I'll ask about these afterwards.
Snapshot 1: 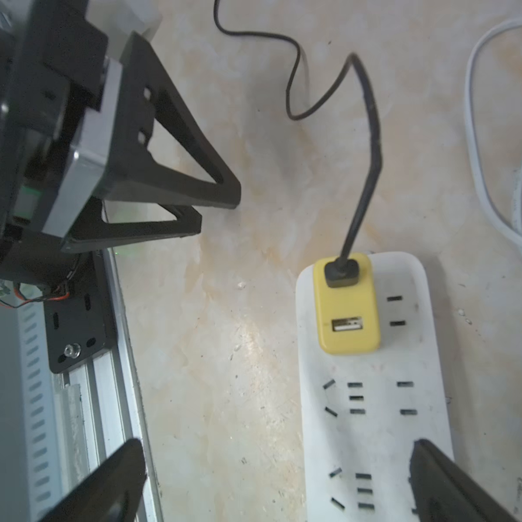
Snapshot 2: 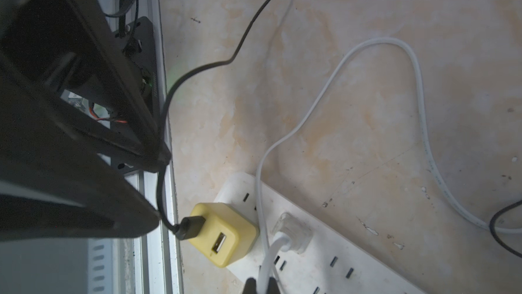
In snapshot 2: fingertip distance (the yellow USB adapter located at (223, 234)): 45 mm
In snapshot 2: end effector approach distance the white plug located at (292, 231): 50 mm
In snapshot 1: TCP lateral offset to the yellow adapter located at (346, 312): 27 mm to the right
